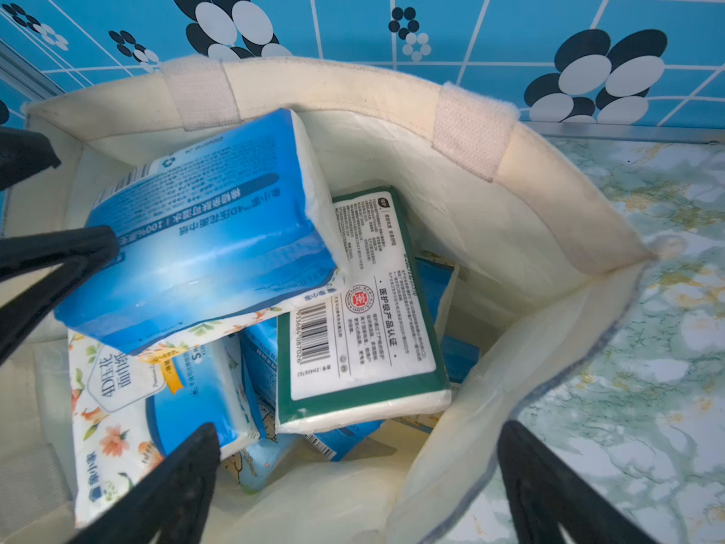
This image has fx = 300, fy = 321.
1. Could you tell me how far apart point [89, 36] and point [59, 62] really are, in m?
About 0.125 m.
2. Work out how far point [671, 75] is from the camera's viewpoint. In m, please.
About 0.382 m.
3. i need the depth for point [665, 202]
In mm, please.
About 403 mm.
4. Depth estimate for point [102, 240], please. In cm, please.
About 13.4 cm.
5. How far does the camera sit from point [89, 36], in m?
About 0.458 m.
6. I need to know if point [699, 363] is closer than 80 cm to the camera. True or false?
True.
